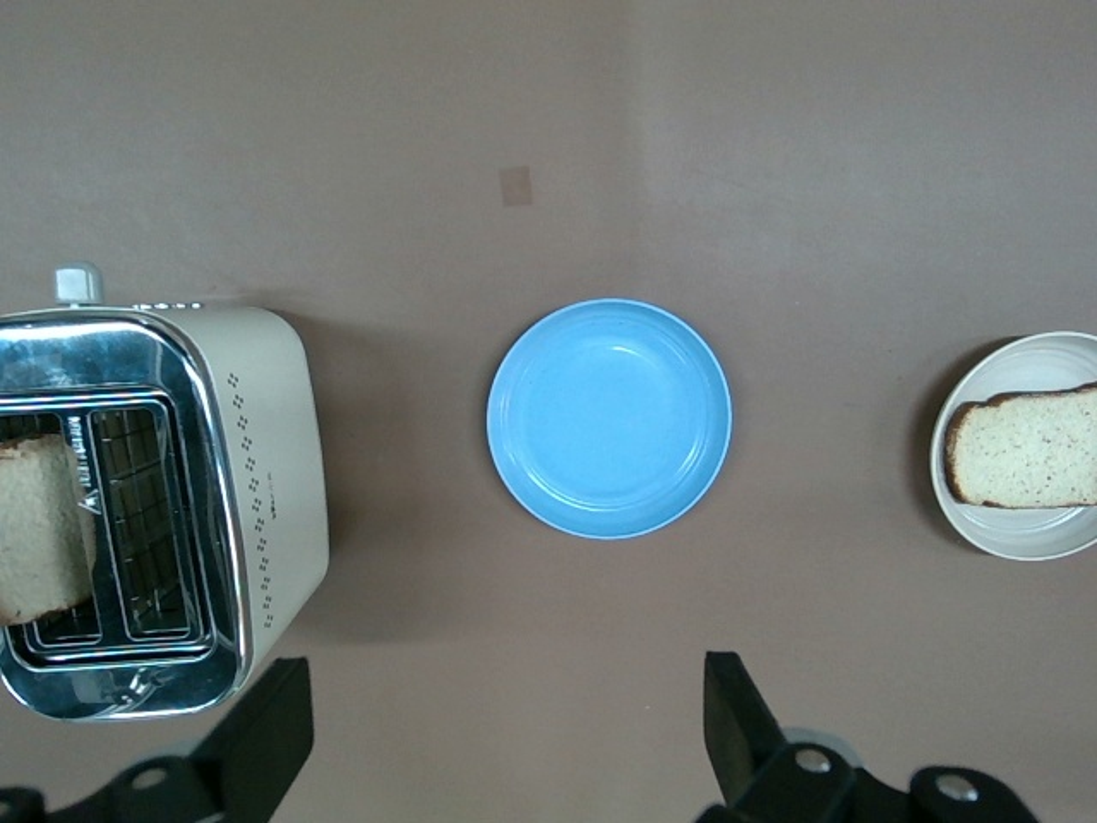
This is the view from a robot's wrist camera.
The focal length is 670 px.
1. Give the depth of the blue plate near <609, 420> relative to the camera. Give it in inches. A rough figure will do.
I'd say 22 inches.
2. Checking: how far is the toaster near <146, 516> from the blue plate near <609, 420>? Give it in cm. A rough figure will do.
My estimate is 33 centimetres.
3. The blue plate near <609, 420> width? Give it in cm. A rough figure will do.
About 20 centimetres, judging by the image.
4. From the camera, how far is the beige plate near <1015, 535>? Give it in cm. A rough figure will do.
Roughly 57 centimetres.
